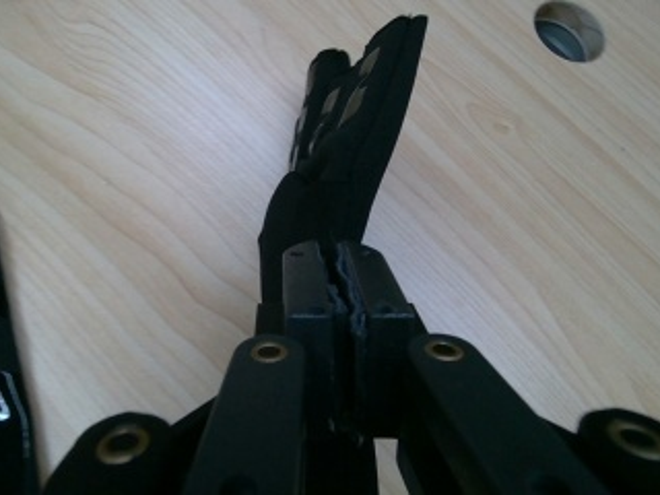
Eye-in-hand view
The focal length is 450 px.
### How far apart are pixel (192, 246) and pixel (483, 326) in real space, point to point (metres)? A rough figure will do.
Estimated: 0.15 m.

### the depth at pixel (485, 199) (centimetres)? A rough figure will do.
Looks like 25 cm.

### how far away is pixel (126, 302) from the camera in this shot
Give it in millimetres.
Its depth is about 190 mm.

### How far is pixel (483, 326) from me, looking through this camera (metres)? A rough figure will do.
The depth is 0.23 m.

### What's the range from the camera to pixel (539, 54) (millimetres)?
It's roughly 293 mm from the lens.

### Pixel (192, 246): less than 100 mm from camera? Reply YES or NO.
NO.

